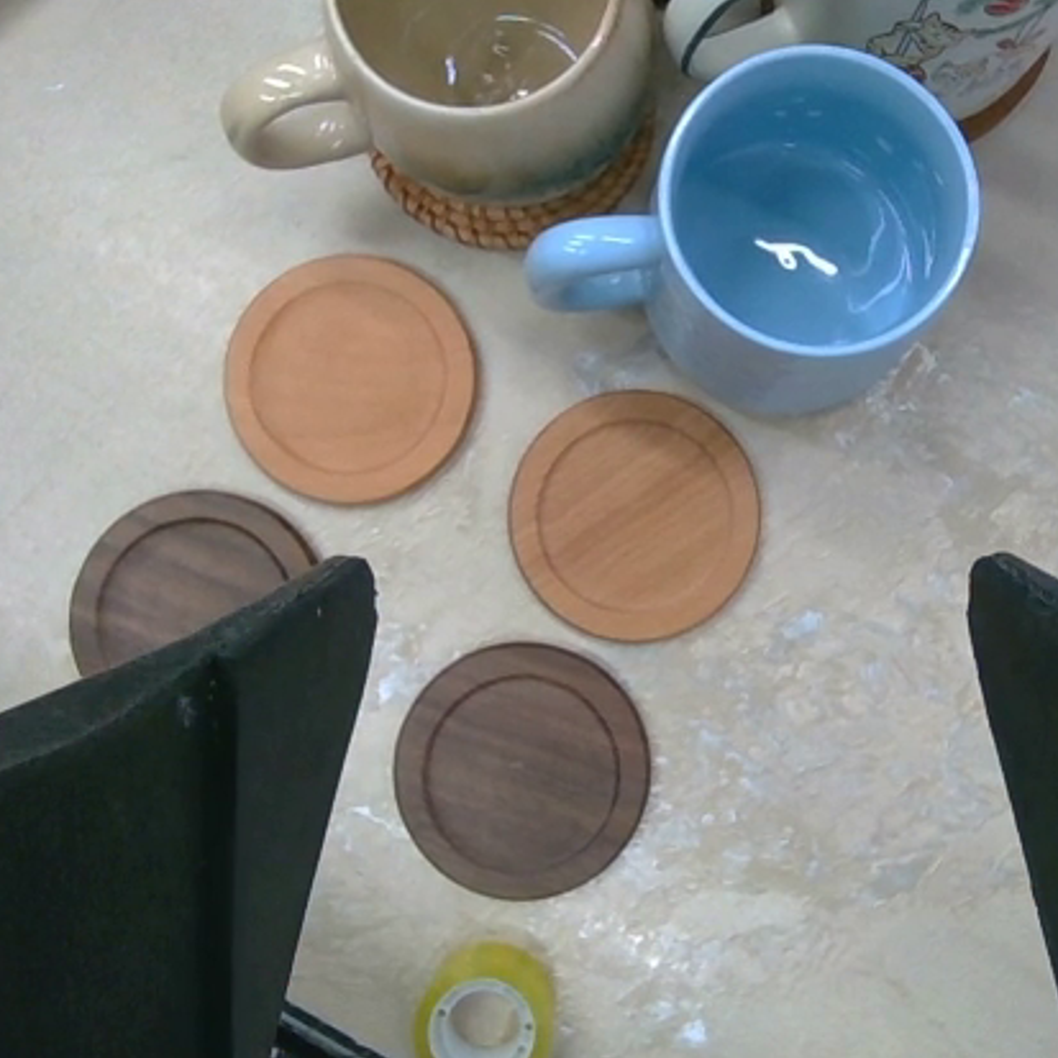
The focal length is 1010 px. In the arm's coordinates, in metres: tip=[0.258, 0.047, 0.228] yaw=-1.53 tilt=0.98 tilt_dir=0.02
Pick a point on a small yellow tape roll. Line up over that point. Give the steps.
Small yellow tape roll: pixel (482, 1013)
Spot straight below the gripper: (656, 564)
Gap right in the picture ≈ -0.060 m
Gap up in the picture ≈ -0.156 m
Picture right, in the arm's axes = (cos(yaw), sin(yaw)) = (cos(-1.53), sin(-1.53)) = (0.041, -0.999)
Picture up, in the arm's axes = (-sin(yaw), cos(yaw)) = (0.999, 0.041)
Move = gap right × picture right + gap up × picture up = -0.060 × (0.041, -0.999) + (-0.156) × (0.999, 0.041) = (-0.158, 0.054) m
New position = tip + move = (0.258, 0.047) + (-0.158, 0.054) = (0.100, 0.101) m
Length of the move = √((-0.158)² + 0.054²) = 0.167 m
Lined up before the move (within 0.02 m)? 0.167 ≥ 0.02, so no
